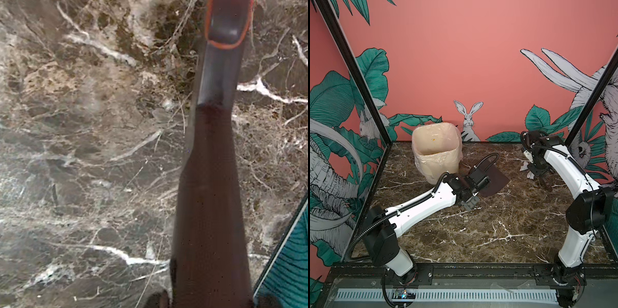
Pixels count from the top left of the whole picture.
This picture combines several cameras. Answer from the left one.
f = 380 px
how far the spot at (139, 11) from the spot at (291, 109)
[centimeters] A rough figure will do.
~16 cm
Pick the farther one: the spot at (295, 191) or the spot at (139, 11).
The spot at (295, 191)
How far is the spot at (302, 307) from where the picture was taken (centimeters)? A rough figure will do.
~45 cm
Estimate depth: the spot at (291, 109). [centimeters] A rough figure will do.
~32 cm
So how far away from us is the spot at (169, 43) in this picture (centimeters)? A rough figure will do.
~26 cm
